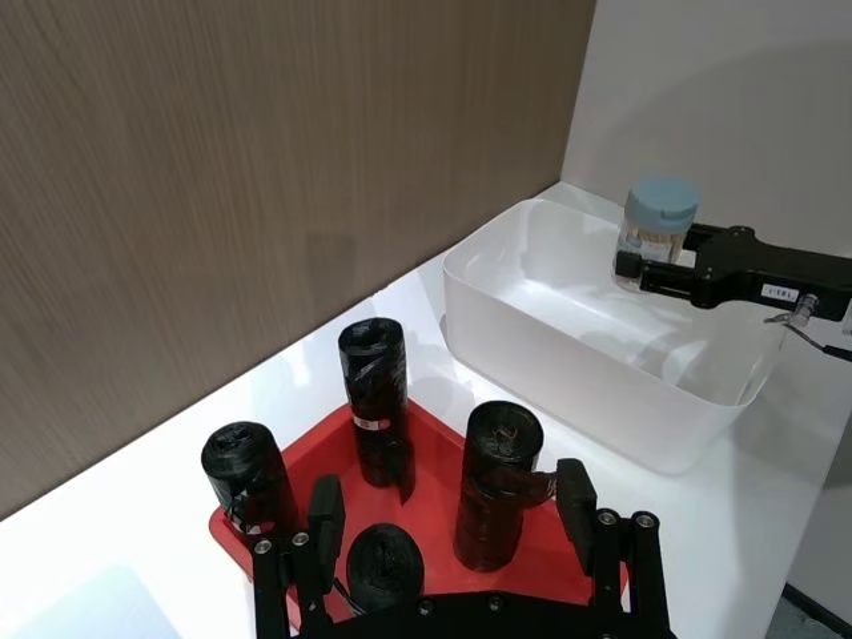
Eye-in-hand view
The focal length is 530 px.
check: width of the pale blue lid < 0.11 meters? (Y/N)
Y
